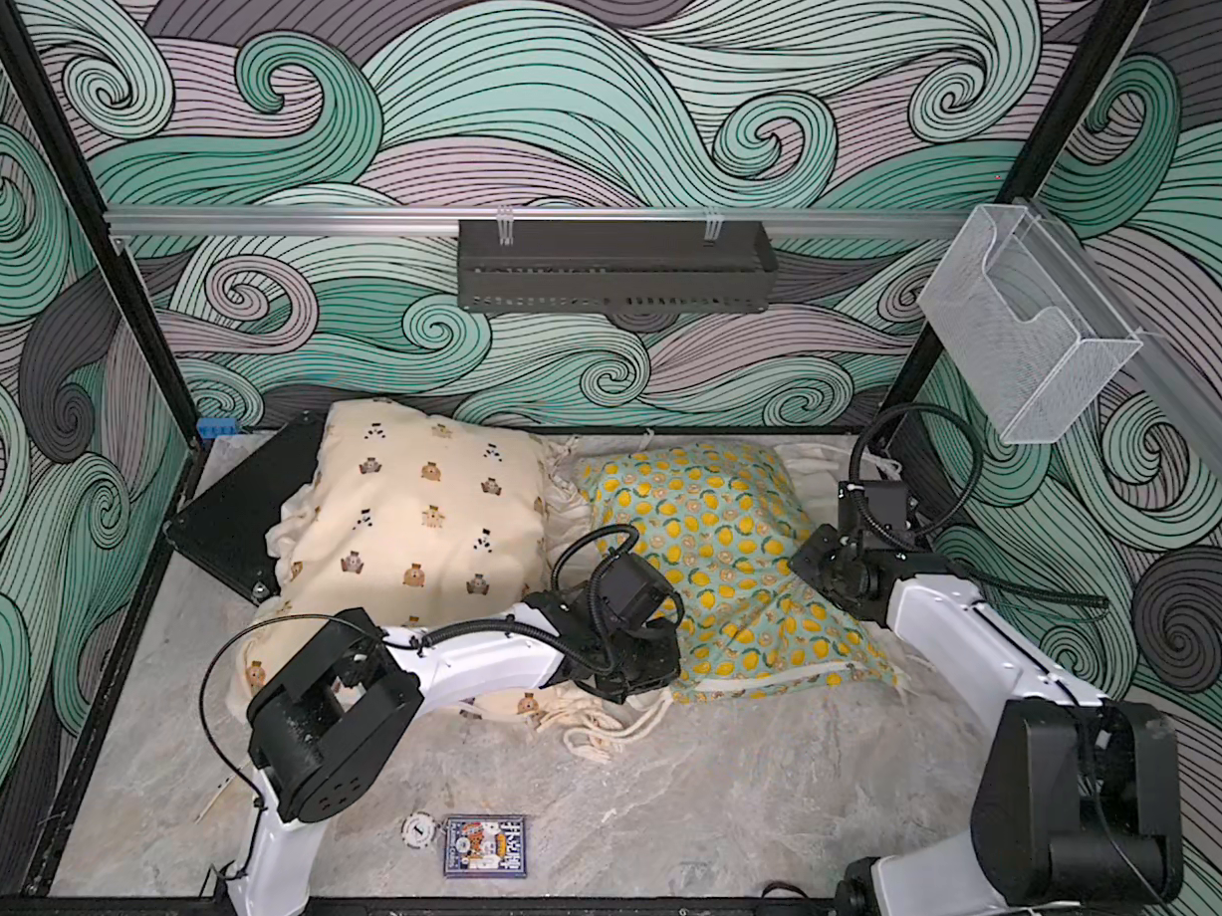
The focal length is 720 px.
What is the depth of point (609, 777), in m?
0.869
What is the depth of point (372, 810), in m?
0.841
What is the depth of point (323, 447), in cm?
102.8
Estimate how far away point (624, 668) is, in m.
0.758
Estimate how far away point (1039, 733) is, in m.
0.442
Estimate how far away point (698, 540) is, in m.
0.985
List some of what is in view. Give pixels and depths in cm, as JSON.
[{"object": "small round white token", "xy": [418, 829], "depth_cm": 82.5}, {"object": "playing card box", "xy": [473, 845], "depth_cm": 80.0}]
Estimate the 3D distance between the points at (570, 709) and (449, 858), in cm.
22.1
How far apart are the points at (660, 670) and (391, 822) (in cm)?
35.7
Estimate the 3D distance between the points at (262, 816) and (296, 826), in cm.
6.9
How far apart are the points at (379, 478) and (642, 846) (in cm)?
54.6
